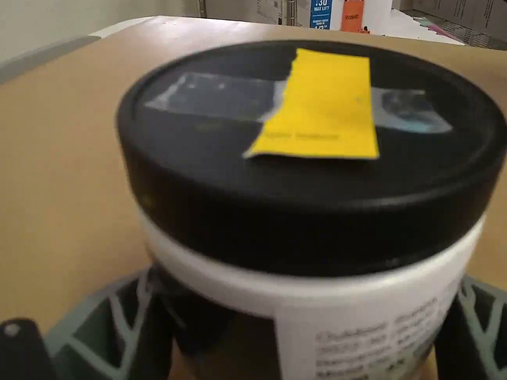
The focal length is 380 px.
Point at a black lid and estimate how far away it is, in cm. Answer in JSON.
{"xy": [269, 214], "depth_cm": 5.2}
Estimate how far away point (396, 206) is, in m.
0.053
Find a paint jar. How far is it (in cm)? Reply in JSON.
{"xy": [311, 276], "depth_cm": 5.7}
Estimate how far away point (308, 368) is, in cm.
6.8
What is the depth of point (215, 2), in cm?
96.4
